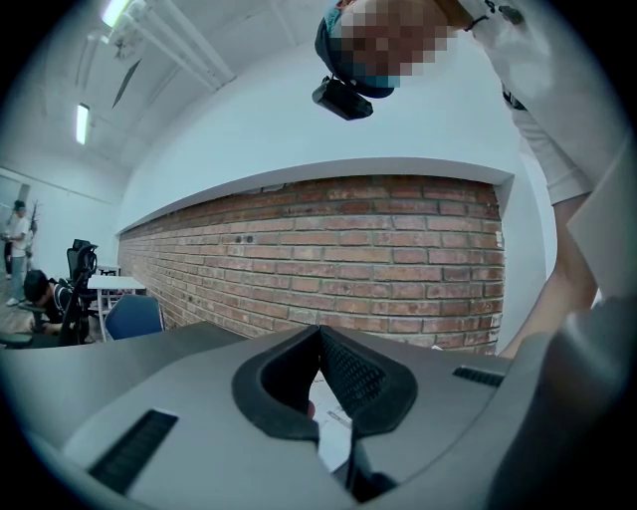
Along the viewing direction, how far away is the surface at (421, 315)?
16.7 inches
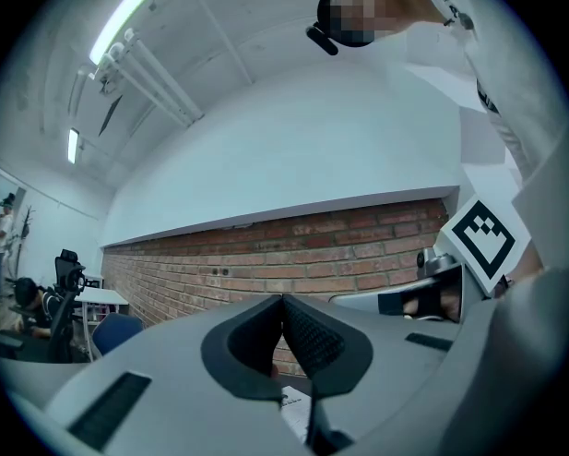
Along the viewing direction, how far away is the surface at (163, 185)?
36.3 inches
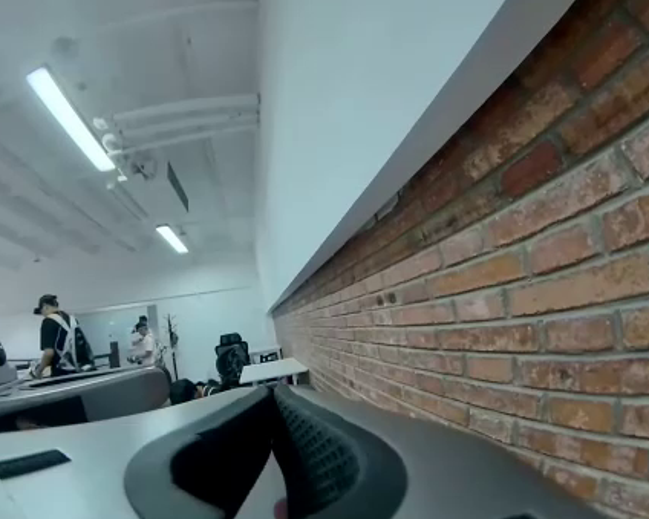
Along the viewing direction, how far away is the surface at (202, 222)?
144.8 inches
